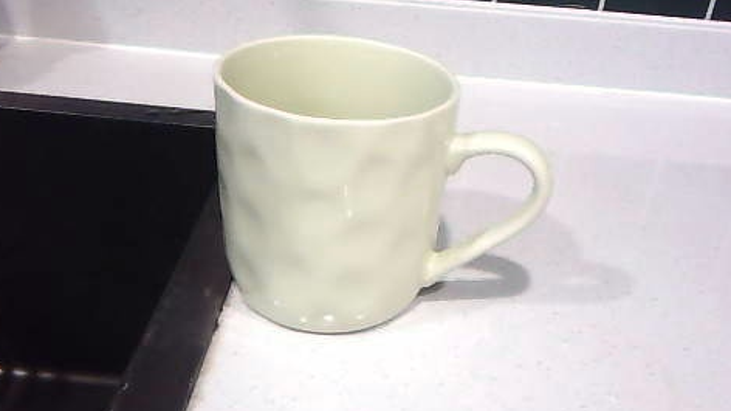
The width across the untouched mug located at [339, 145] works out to 0.123 meters.
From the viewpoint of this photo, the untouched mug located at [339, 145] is 0.233 meters away.
